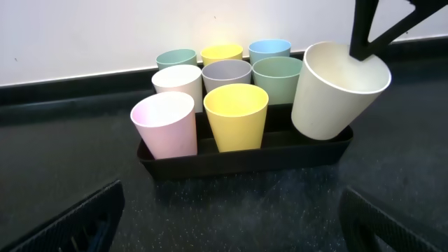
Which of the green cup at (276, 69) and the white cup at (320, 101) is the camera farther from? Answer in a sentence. Of the green cup at (276, 69) and the white cup at (320, 101), the camera is farther from the green cup.
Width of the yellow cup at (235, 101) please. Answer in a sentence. The yellow cup at (235, 101) has a width of 2.5 inches.
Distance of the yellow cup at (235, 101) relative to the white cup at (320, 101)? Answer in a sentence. The distance of the white cup at (320, 101) from the yellow cup at (235, 101) is about 4.5 inches.
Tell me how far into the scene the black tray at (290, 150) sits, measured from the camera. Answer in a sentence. The range from the camera to the black tray at (290, 150) is 10.3 inches.
